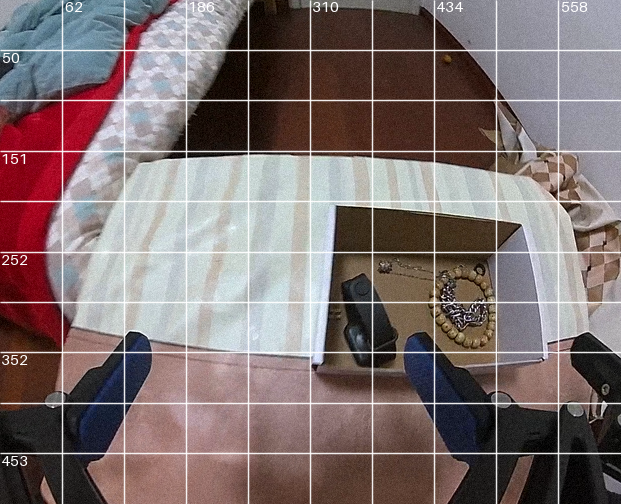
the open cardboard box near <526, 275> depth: 8.5 in
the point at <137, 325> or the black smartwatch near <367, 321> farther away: The point at <137, 325>
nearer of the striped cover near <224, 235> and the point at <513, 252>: The point at <513, 252>
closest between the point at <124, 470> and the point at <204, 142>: The point at <124, 470>
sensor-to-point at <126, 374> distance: 3.2 in
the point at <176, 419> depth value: 8.7 in
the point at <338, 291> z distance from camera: 10.9 in
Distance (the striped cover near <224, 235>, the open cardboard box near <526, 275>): 11.4 in
